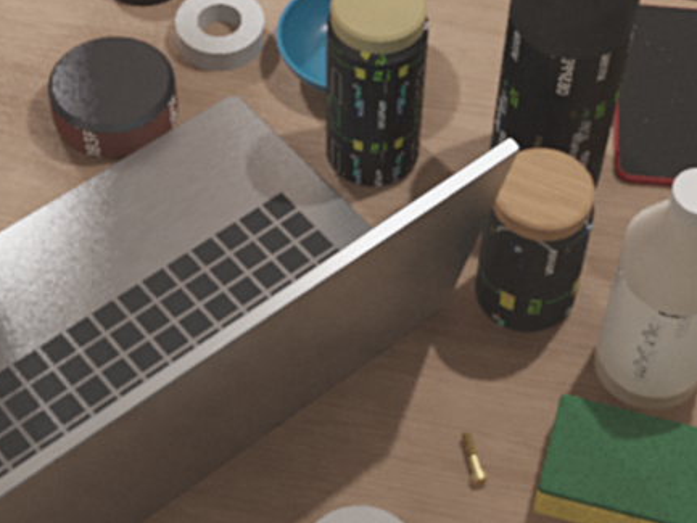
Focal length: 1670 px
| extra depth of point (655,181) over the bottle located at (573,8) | 6.4 inches |
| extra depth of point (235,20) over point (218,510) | 8.2 inches |
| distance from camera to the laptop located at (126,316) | 40.6 inches |
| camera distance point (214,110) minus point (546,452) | 6.4 inches |
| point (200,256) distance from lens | 41.6 inches |
